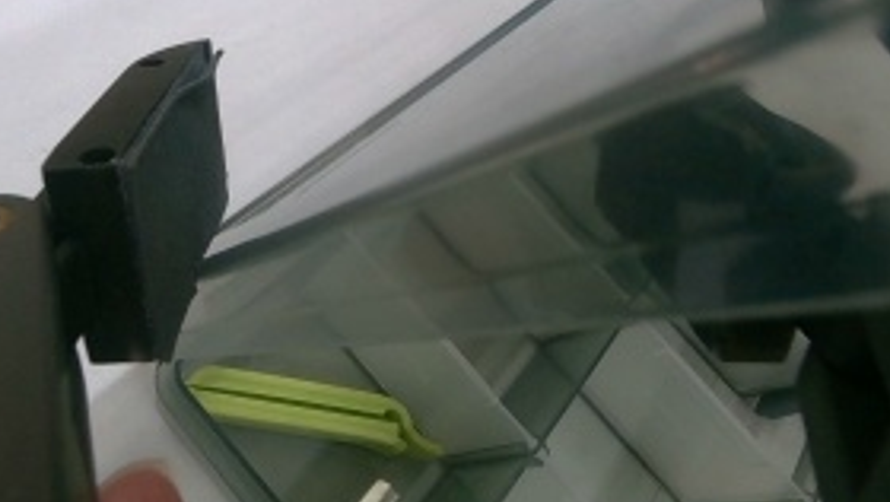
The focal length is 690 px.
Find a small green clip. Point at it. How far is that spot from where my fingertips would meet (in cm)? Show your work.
Where the fingertips would meet: at (399, 126), depth ~ 10.8 cm
Small green clip: at (306, 408), depth ~ 16.2 cm
Ahead = object depth - fingertip depth = 16.2 - 10.8 = 5.4 cm
Right of the fingertips ~ -1.9 cm
Down from the fingertips ~ 6.4 cm
Distance = sqrt(ahead**2 + right**2 + down**2) = sqrt(5.4**2 + (-1.9)**2 + 6.4**2) = 8.6 cm
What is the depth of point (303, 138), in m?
0.211
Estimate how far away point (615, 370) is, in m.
0.188
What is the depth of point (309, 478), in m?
0.165
